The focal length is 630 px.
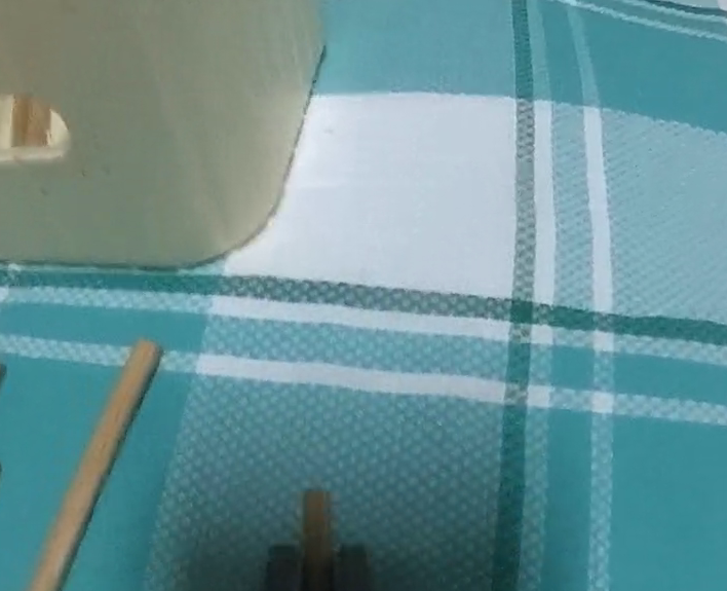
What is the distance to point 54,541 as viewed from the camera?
4.98 inches

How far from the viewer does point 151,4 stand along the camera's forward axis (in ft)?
0.345

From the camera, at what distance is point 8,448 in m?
0.143

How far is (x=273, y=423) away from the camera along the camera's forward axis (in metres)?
0.144

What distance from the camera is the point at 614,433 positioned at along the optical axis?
139 millimetres

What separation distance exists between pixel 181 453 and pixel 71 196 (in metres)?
0.069

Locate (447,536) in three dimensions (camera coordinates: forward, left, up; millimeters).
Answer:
(129, -19, -51)

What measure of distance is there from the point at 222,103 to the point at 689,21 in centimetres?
21.0

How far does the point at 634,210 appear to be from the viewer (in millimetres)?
173

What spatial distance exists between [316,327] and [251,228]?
0.113 feet

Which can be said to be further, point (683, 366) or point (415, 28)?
point (415, 28)

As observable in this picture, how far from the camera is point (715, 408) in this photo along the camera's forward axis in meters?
0.141

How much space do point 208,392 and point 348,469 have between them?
3.9 cm

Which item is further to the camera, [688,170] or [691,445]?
[688,170]

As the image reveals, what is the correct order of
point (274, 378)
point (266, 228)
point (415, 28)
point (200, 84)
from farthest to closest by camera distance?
point (415, 28) → point (266, 228) → point (274, 378) → point (200, 84)

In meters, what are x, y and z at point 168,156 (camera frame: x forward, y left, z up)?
(0.135, 0.043, 0.032)

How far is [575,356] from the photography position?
0.150 meters

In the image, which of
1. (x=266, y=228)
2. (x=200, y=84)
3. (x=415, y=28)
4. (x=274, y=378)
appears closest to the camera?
(x=200, y=84)

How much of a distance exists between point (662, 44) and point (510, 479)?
0.611ft

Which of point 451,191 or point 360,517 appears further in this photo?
point 451,191

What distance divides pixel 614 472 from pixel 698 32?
7.78 inches

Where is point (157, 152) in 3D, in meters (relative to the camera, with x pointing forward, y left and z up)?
(0.133, 0.045, 0.033)

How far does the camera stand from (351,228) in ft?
0.567
